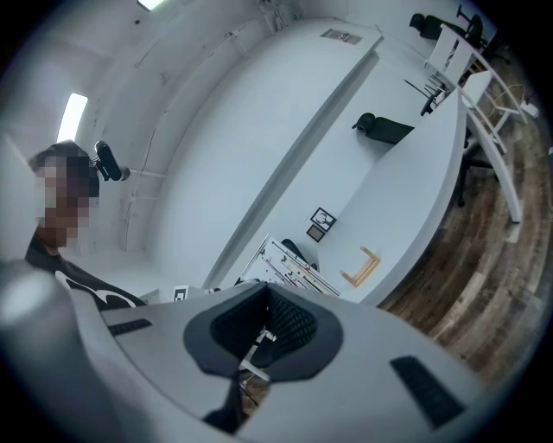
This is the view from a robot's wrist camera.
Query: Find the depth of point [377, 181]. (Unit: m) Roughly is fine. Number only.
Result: 0.69
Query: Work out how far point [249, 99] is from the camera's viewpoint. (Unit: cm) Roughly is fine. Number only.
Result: 111
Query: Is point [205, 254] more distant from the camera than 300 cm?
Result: no
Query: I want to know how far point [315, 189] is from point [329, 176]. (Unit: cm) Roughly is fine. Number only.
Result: 17
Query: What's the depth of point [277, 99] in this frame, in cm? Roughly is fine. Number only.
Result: 102
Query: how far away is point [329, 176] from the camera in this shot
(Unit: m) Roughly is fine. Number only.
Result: 1.10
